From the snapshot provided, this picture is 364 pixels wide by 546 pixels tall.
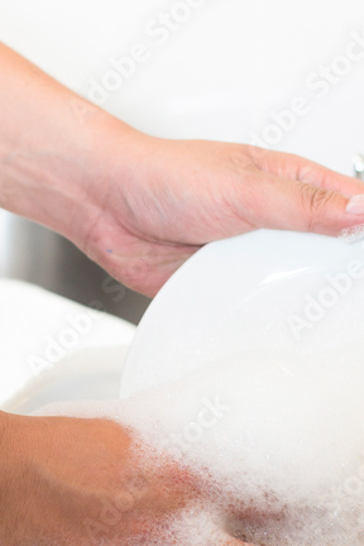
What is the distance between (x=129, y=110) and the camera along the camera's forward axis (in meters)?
1.38

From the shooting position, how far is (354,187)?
73cm

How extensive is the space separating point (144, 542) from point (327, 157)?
650 millimetres

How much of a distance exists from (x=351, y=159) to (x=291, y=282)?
0.42 metres

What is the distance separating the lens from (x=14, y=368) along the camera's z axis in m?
0.99

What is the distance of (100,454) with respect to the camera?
1.91 ft

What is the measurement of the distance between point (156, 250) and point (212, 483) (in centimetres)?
30

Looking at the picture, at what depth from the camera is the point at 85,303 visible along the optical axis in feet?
4.24

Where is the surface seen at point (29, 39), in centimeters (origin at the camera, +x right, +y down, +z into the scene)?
(-17, -27, 149)

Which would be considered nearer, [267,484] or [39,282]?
[267,484]

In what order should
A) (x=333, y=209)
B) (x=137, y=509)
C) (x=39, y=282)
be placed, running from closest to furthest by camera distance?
1. (x=137, y=509)
2. (x=333, y=209)
3. (x=39, y=282)

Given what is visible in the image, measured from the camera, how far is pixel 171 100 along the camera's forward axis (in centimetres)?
132

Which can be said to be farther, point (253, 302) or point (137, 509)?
point (253, 302)

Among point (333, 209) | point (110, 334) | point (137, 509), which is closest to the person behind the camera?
point (137, 509)

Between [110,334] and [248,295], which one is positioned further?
[110,334]

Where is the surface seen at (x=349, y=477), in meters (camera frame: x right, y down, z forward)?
(0.08, 0.10, 0.61)

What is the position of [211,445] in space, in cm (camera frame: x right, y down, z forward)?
(1, 8, 61)

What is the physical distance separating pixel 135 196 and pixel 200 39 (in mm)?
480

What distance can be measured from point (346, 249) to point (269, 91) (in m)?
0.54

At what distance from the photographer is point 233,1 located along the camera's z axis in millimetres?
1228

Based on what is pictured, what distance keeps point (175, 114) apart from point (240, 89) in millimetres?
89

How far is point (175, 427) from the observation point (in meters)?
0.62

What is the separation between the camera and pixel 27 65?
88 cm
